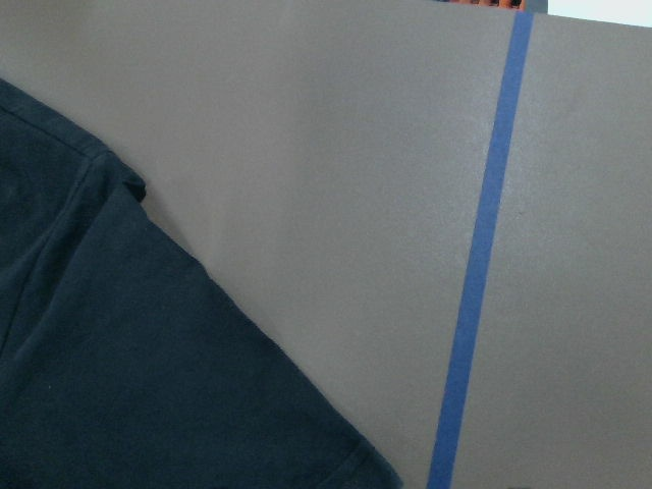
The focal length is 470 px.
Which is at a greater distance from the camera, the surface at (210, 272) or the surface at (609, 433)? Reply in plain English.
The farther one is the surface at (210, 272).

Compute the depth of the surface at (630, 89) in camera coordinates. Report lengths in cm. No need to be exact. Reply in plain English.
Estimated at 25 centimetres.

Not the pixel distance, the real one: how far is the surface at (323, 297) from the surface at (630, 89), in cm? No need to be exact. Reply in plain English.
Close to 20 centimetres.

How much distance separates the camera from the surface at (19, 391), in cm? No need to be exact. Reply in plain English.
Approximately 23 centimetres.

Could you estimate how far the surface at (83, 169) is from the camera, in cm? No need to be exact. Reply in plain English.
The camera is 26 centimetres from the surface at (83, 169).

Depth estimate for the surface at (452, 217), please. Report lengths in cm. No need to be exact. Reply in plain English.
Approximately 24 centimetres.

